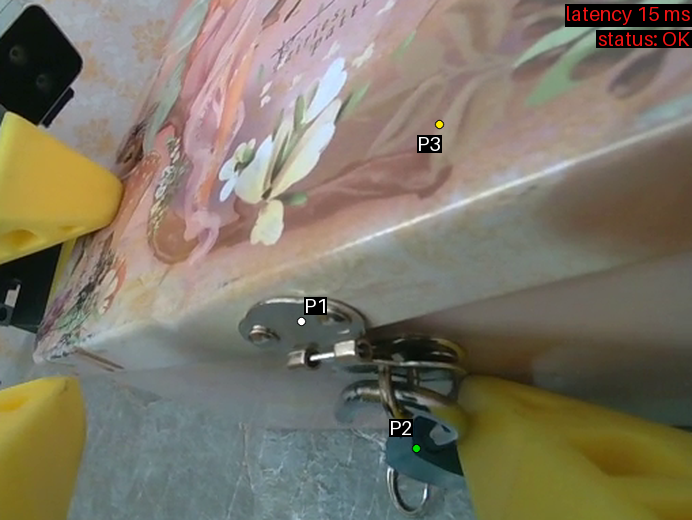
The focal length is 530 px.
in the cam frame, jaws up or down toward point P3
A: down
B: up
B
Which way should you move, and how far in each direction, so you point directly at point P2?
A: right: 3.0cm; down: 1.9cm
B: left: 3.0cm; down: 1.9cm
A
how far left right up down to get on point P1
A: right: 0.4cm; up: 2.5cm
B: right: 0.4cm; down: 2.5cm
A
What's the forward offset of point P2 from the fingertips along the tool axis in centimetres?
0.6cm
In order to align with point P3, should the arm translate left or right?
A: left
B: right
B
